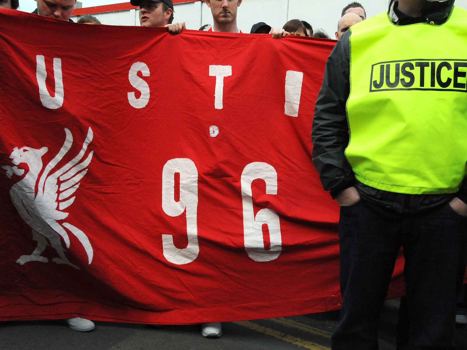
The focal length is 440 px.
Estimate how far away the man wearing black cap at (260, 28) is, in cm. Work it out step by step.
Edges: (251, 28), (271, 28)
Actual size: about 15.5 cm
Size in pixels = 271 - 251 = 20 px
Distance from the camera = focal length * actual size / size in pixels = 440 * 15.5 / 20 = 341.0 cm
